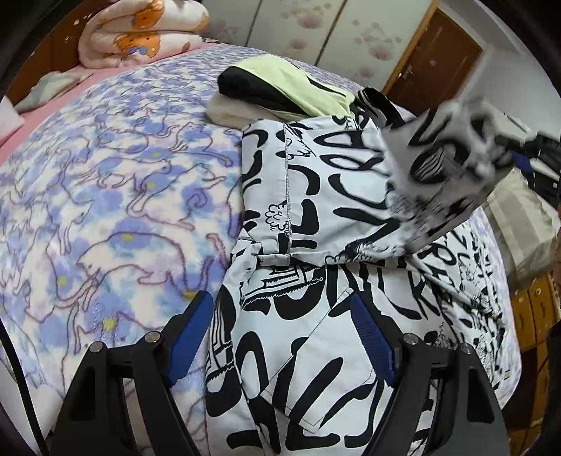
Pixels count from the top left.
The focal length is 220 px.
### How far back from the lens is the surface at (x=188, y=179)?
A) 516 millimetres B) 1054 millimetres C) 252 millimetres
C) 252 millimetres

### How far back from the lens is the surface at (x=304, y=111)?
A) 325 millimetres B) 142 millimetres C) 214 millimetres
A) 325 millimetres

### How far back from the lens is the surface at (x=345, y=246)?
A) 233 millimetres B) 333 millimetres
A) 233 millimetres

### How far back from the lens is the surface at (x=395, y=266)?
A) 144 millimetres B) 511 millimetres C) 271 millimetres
C) 271 millimetres

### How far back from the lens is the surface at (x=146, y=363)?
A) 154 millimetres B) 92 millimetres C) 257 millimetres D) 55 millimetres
D) 55 millimetres

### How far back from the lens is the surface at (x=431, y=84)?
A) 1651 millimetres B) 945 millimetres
A) 1651 millimetres

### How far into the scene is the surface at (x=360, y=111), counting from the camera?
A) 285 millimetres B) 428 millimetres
B) 428 millimetres

